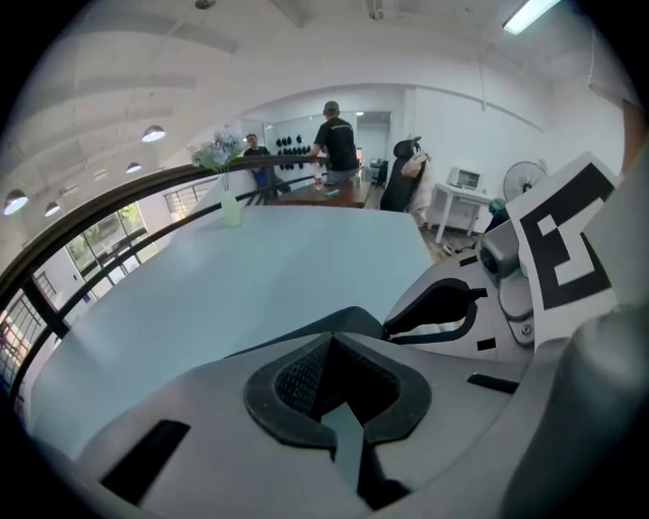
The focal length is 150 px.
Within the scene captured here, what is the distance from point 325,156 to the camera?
1767 mm

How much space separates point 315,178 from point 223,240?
0.95m

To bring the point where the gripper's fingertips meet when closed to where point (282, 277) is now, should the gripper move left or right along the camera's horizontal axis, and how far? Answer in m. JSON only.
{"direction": "left", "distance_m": 0.093}

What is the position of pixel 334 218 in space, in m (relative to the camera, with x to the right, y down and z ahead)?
(0.013, -0.130, 0.501)

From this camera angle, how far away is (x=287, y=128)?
3674 mm

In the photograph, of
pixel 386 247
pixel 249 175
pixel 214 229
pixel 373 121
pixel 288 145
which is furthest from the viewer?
pixel 288 145

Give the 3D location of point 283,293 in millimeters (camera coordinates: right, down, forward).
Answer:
(-74, 57, 232)

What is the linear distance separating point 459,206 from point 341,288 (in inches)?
109.60

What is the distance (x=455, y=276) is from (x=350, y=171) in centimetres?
187.3

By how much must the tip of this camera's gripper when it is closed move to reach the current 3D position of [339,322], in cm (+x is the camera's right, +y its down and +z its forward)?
(0.0, 0.6, 2.2)

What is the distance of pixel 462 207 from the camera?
1924mm

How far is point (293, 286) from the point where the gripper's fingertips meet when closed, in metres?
0.15

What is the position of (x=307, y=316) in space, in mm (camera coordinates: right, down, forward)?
(-30, 80, 196)

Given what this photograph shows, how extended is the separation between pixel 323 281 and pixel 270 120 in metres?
5.41

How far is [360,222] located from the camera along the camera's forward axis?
465 mm

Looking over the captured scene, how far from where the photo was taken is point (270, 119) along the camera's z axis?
336.3 centimetres

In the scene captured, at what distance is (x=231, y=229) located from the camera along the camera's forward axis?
46.8cm

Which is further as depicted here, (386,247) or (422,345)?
(386,247)

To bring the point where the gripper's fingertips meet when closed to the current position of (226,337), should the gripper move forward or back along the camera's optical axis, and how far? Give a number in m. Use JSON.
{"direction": "forward", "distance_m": 0.054}

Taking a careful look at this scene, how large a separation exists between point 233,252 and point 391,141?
13.823 feet

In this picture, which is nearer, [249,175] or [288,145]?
[249,175]

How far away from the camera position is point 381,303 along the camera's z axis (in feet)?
0.69

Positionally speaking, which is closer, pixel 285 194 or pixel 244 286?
pixel 244 286

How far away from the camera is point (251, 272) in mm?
277

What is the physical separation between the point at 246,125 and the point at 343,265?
4.84m

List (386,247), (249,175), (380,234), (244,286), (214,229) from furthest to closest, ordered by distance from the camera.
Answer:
(249,175), (214,229), (380,234), (386,247), (244,286)

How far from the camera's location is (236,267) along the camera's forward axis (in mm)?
292
